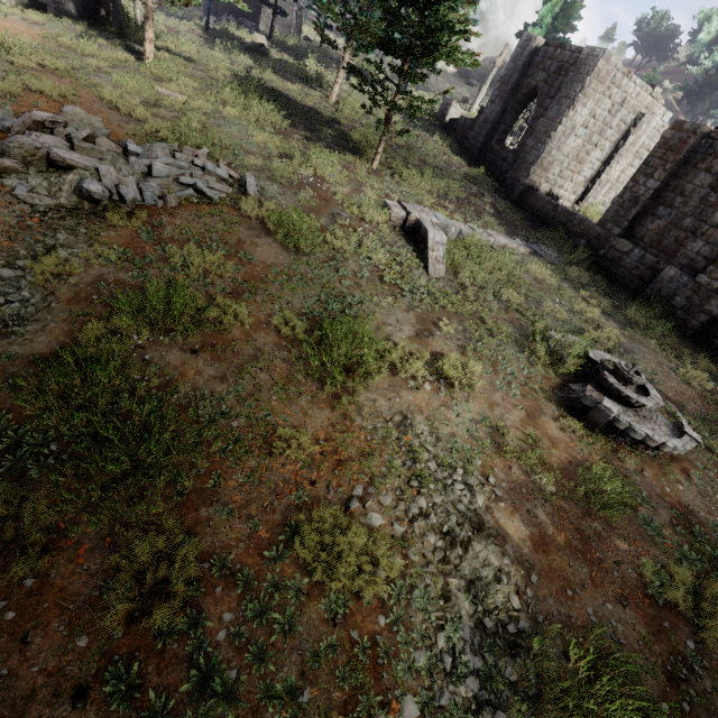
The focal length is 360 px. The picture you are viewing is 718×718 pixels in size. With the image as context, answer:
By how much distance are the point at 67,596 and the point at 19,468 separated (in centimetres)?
177

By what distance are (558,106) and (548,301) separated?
12408 millimetres

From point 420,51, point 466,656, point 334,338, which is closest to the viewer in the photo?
point 466,656

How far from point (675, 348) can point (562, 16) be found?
1269 inches

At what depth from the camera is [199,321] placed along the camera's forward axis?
670 cm

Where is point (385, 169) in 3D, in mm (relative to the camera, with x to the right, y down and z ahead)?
(1178, -8450, 16047)

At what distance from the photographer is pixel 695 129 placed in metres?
13.4

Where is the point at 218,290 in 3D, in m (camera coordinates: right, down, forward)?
(-3.04, -1.49, 7.76)

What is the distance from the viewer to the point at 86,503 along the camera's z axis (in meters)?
4.58

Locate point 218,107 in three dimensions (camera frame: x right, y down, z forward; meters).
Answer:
(-5.48, -9.80, 13.97)

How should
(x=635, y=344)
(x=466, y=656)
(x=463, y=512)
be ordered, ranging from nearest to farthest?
(x=466, y=656) < (x=463, y=512) < (x=635, y=344)

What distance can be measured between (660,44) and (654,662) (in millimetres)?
111079

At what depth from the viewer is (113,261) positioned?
24.1 ft

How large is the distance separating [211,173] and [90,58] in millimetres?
8335

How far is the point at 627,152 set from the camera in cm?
2019

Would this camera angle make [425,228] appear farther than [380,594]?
Yes

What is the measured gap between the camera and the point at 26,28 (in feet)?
45.6

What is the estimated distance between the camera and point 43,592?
13.0 ft

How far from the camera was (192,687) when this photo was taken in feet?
12.5

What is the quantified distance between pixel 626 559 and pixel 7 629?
8568 millimetres

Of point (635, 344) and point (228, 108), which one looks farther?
point (228, 108)

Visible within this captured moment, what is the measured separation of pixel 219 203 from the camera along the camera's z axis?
32.6 ft

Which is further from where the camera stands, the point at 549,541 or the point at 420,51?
the point at 420,51
